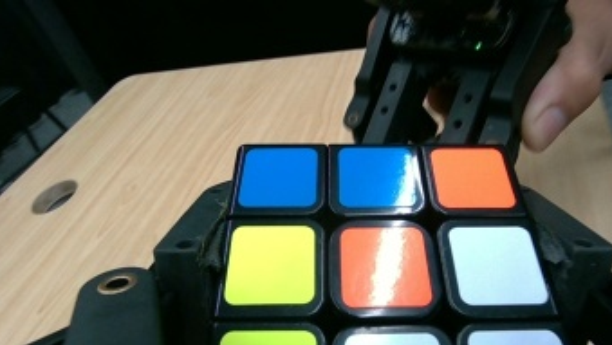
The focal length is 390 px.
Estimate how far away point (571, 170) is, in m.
0.279
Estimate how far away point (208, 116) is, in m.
0.448
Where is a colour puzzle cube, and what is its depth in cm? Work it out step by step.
Position in the image: (387, 331)
Endpoints: (219, 289), (551, 289)
Apparent size = 551 - 219 = 332 px
True size ≈ 6.1 cm
Distance from the camera = focal length * true size / apparent size = 390 * 6.1 / 332 = 7.2 cm
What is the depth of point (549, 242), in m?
0.077
